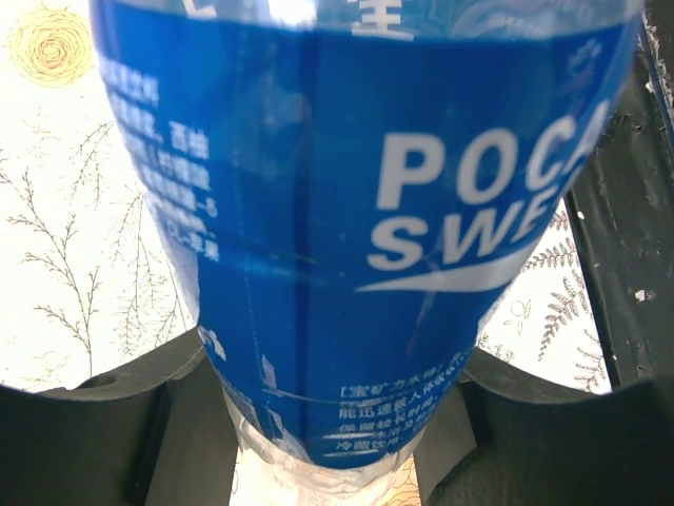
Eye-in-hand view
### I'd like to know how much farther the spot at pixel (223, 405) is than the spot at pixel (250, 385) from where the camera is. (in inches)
About 1.5 inches

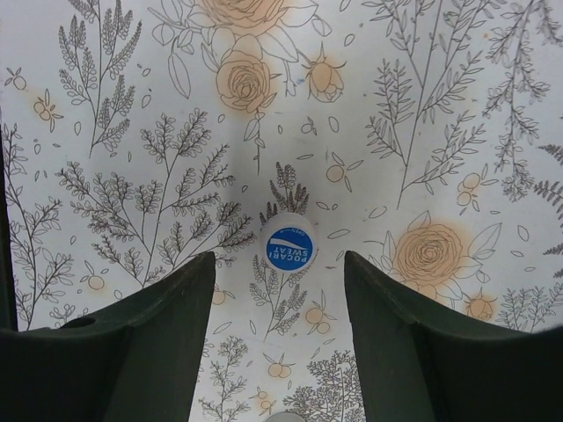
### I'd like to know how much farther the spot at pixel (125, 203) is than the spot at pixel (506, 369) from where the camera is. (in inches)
About 5.4 inches

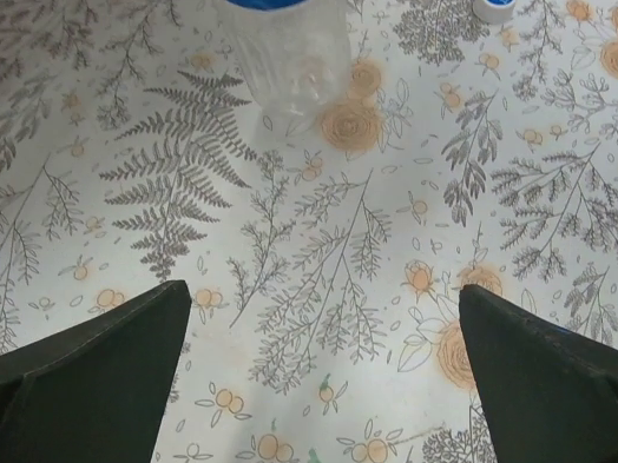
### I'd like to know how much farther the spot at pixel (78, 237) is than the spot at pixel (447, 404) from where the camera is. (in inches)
About 1.6 inches

